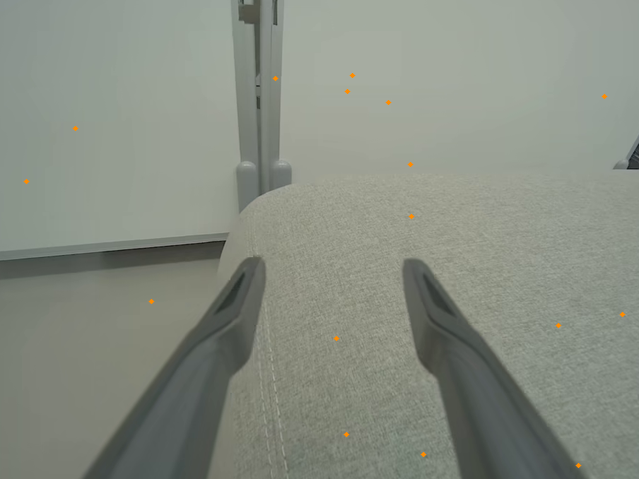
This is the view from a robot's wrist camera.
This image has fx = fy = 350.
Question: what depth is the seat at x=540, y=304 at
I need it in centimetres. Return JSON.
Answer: {"answer_cm": 20.8}

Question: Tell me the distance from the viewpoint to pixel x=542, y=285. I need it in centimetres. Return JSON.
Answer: {"answer_cm": 22.2}

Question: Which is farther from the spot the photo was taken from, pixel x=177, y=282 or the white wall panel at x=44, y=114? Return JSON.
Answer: {"answer": "pixel x=177, y=282"}

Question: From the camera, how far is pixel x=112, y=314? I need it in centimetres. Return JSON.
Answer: {"answer_cm": 63.4}

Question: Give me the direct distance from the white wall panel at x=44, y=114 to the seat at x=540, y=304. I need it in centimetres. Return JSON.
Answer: {"answer_cm": 69.6}

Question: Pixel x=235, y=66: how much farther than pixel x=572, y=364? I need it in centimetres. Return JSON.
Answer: {"answer_cm": 39.4}

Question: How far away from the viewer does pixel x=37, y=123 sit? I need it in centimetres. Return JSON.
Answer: {"answer_cm": 53.6}

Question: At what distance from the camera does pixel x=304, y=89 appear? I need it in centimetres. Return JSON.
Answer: {"answer_cm": 61.4}

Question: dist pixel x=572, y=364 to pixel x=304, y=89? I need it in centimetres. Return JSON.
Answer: {"answer_cm": 57.3}

